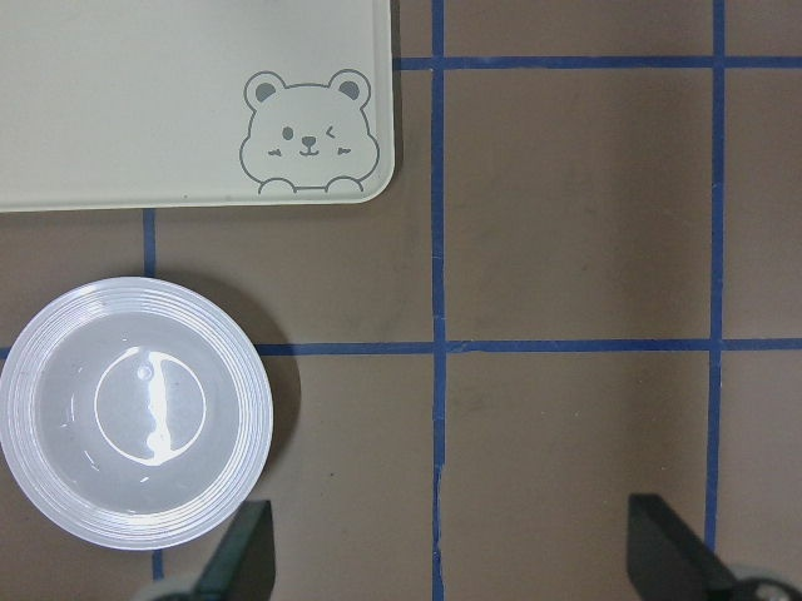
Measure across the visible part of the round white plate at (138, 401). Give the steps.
Real size: about 22.2 cm
Edges: (136, 278), (136, 549)
Size in pixels = 549 - 278 = 271 px
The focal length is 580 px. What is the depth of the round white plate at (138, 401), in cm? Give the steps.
Distance = focal length * real size / size in pixels = 580 * 22.2 / 271 = 47.5 cm
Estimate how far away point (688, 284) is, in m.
0.497
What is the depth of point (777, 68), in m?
0.488
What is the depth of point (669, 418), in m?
0.502
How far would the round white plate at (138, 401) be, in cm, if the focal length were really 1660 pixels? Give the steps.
Distance = focal length * real size / size in pixels = 1660 * 22.2 / 271 = 136.0 cm
